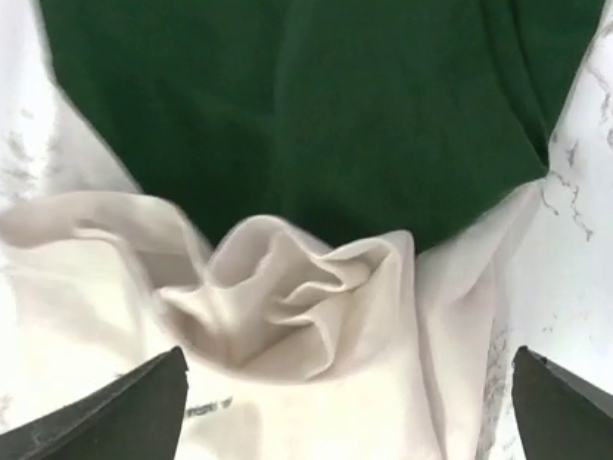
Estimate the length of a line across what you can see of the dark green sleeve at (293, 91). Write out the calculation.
Real size ≈ 23.1 cm
Endpoints: (68, 91), (566, 91)
Size in pixels = 566 - 68 = 498 px
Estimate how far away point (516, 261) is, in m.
0.243
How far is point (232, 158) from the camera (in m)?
0.270
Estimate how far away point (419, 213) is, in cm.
22.9
